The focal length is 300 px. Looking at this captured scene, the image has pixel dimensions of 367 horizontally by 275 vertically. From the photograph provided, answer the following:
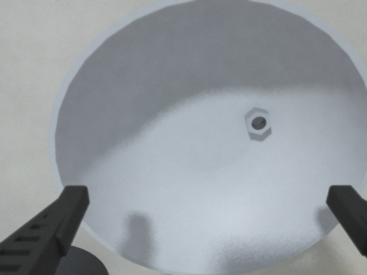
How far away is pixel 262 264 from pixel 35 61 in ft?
0.547

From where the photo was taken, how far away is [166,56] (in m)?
0.152

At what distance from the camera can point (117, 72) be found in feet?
0.478

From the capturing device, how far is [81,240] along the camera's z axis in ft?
0.731

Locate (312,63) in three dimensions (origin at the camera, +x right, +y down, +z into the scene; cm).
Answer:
(5.9, -3.4, 13.9)

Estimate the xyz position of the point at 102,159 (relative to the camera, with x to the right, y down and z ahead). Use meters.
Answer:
(-0.044, 0.012, 0.168)

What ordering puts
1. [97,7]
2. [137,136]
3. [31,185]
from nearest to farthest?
[97,7], [137,136], [31,185]

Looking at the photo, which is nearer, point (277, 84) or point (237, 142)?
point (277, 84)

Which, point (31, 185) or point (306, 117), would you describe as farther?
point (31, 185)

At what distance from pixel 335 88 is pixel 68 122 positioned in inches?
4.87

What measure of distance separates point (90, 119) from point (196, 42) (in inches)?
2.54

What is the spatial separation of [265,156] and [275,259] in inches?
2.32

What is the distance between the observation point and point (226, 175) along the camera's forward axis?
0.192 meters

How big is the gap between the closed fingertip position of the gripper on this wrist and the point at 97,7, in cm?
10.6

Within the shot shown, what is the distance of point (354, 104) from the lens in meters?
0.136

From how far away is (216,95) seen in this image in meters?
0.168

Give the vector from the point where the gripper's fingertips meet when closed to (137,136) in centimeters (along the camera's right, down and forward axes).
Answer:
(-3.7, -2.3, 5.6)

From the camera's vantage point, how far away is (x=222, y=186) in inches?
7.65

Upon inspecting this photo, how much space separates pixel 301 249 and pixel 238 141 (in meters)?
0.068

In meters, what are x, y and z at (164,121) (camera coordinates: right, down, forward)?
(-0.011, -0.009, 0.175)

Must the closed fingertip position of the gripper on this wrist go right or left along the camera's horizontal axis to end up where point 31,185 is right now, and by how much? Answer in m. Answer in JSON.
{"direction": "left", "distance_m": 0.110}

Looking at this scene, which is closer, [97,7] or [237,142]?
[97,7]

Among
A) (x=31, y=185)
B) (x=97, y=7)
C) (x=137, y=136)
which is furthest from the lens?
(x=31, y=185)

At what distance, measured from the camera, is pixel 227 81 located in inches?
6.48

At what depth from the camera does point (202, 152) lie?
7.27 inches

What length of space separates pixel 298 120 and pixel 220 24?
70 mm
